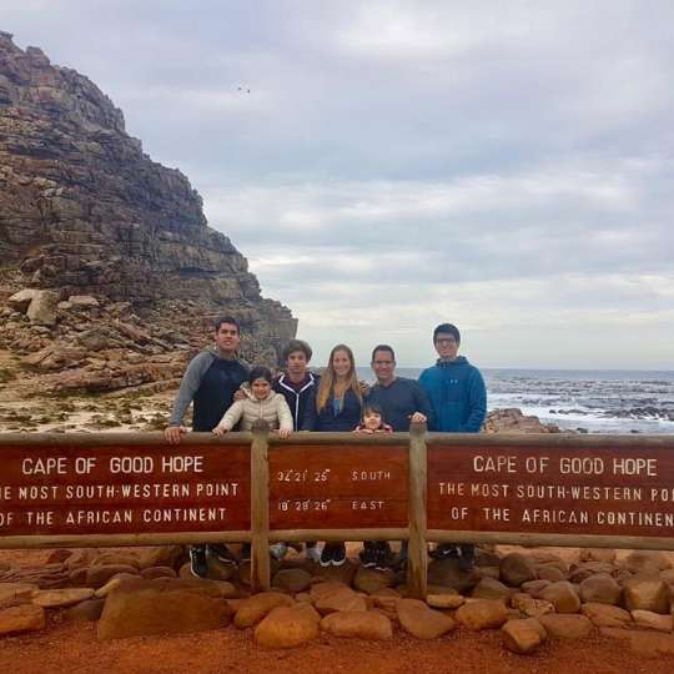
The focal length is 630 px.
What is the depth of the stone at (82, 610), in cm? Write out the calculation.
Edges: (65, 611), (102, 611)
Actual size ≈ 32.4 cm
Apparent size = 102 − 65 = 37 px
Distance from the camera = focal length × actual size ÷ apparent size = 630 × 32.4 ÷ 37 = 551.7 cm
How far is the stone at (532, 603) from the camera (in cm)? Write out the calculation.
Edges: (511, 598), (552, 612)
Actual size ≈ 39.5 cm
Apparent size = √((552 − 511)² + (612 − 598)²) = 43 px
Distance from the camera = focal length × actual size ÷ apparent size = 630 × 39.5 ÷ 43 = 578.7 cm
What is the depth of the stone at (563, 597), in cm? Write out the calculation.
Edges: (540, 596), (579, 597)
Actual size ≈ 35.8 cm
Apparent size = √((579 − 540)² + (597 − 596)²) = 39 px
Distance from the camera = focal length × actual size ÷ apparent size = 630 × 35.8 ÷ 39 = 578.3 cm
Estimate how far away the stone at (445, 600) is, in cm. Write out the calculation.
Edges: (425, 601), (464, 601)
Actual size ≈ 35.3 cm
Apparent size = 464 − 425 = 39 px
Distance from the camera = focal length × actual size ÷ apparent size = 630 × 35.3 ÷ 39 = 570.2 cm
